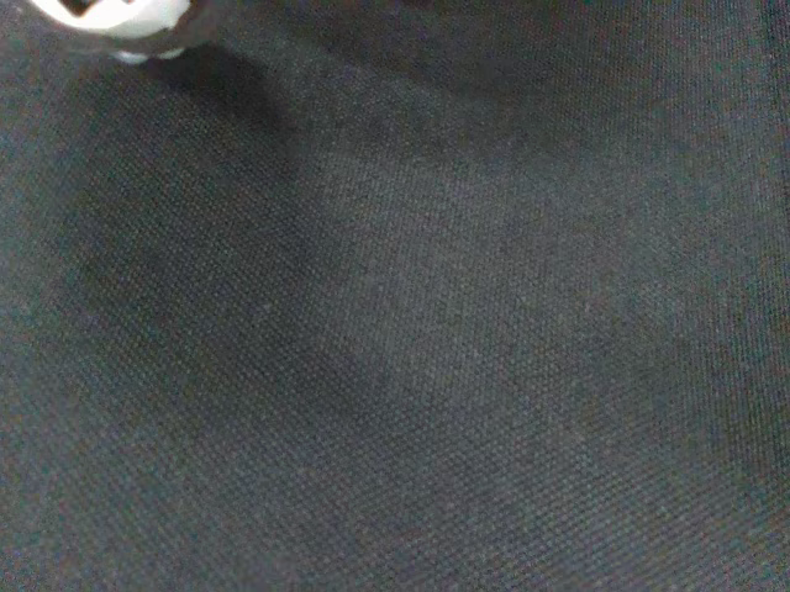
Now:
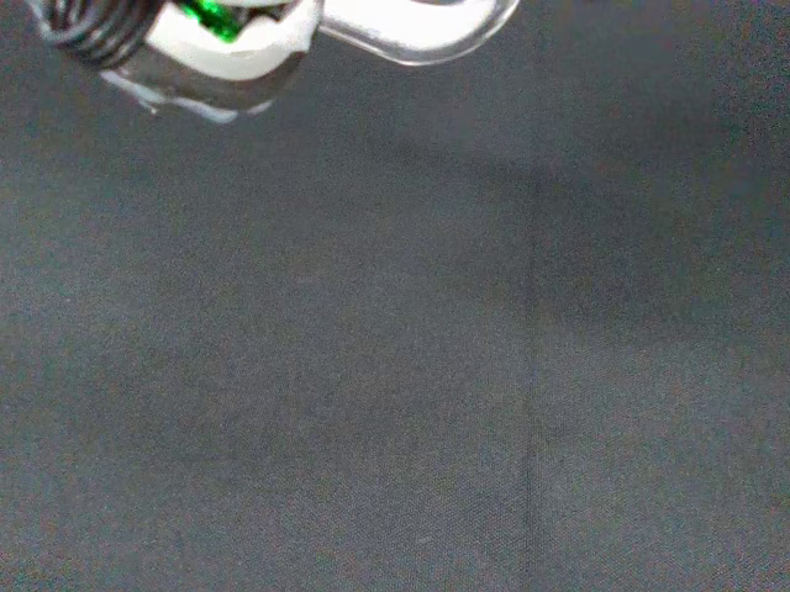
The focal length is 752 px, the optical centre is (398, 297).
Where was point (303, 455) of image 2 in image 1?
[374, 149]
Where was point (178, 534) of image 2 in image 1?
[147, 258]
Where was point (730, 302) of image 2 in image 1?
out of view
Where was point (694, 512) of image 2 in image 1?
out of view
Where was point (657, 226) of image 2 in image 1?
out of view
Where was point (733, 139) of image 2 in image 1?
out of view
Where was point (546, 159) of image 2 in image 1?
out of view
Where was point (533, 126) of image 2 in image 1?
out of view
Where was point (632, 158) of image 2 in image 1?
out of view
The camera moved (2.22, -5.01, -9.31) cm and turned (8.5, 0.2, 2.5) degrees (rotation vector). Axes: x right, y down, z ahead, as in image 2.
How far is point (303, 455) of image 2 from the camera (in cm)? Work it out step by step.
In image 1: (374, 149)
Lens distortion: small
Without the rotation = (374, 149) rotated by (-8.5, -0.2, -2.5) degrees = (368, 264)
Disparity in y = 264 - 455 = -191 px
Pixels from centre = 264 - 297 = -33 px
Depth = (focal length * move down - pixels from centre * move ahead) / disparity = (752 * (-5.01) - (-33) * (-9.31)) / (-191) = (-3767.52 - 307.23) / (-191) = -4074.75 / (-191) = 21.3 cm
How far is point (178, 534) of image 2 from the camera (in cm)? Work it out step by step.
In image 1: (147, 258)
Lens distortion: small
Without the rotation = (147, 258) rotated by (-8.5, -0.2, -2.5) degrees = (144, 381)
Disparity in y = 381 - 534 = -153 px
Pixels from centre = 381 - 297 = 84 px
Depth = (focal length * move down - pixels from centre * move ahead) / disparity = (752 * (-5.01) - 84 * (-9.31)) / (-153) = (-3767.52 - (-782.04)) / (-153) = -2985.48 / (-153) = 19.5 cm
